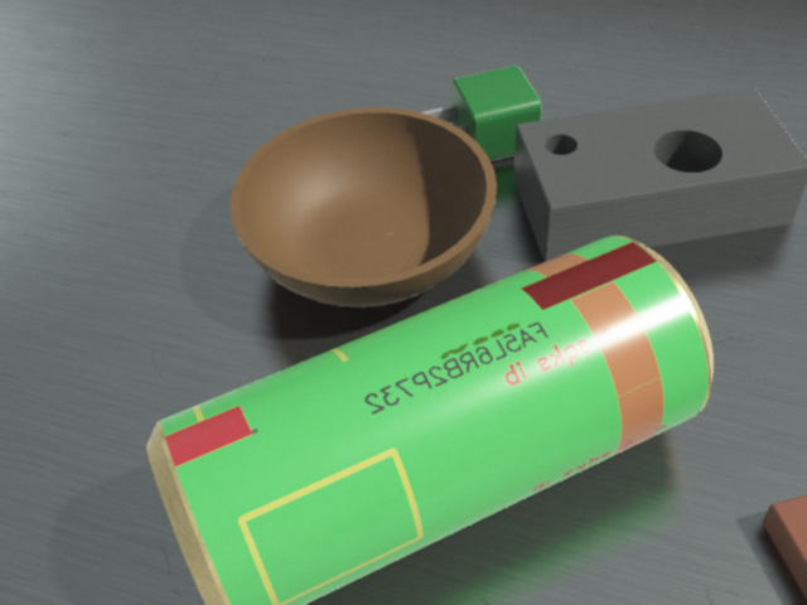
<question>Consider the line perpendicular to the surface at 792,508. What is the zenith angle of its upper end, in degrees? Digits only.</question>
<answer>1</answer>
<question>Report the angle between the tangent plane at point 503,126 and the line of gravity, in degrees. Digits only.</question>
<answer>0</answer>
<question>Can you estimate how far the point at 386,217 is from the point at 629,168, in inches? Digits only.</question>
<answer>3</answer>
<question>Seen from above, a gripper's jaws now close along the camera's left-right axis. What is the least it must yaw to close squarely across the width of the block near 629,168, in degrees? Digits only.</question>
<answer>85</answer>
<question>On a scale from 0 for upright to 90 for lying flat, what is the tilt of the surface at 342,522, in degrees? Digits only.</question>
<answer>33</answer>
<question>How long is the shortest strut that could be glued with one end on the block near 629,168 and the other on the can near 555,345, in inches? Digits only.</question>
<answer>1</answer>
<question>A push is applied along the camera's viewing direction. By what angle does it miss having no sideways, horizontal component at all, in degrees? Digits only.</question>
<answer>41</answer>
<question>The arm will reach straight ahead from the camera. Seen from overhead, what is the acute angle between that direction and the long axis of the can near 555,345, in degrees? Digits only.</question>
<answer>68</answer>
